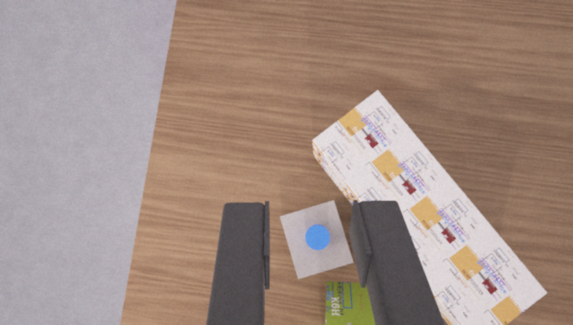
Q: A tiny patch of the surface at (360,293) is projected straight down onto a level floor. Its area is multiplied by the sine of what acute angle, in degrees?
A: 33°
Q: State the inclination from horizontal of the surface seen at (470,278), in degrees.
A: 0°
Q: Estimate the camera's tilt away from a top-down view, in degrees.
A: 8°
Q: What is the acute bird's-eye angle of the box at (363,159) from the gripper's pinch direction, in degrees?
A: 54°
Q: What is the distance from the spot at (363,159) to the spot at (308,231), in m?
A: 0.097 m
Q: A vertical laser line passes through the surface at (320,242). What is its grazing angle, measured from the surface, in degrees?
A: 90°
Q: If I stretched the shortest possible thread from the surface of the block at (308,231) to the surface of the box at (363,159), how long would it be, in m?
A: 0.014 m
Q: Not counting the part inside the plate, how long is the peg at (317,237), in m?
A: 0.023 m
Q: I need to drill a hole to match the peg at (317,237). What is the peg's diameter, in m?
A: 0.024 m
